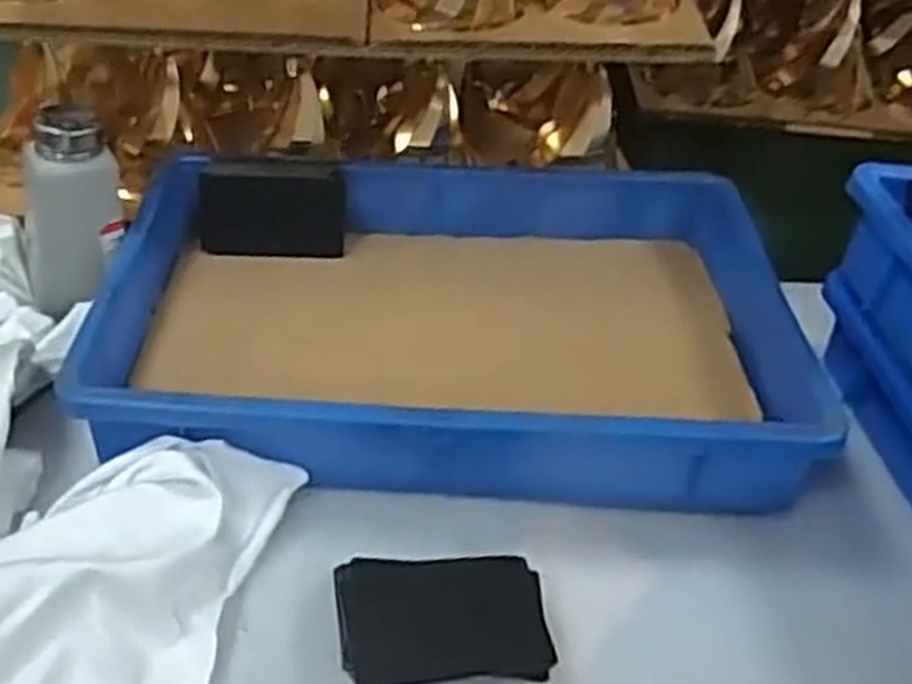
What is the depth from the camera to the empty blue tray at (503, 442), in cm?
59.5
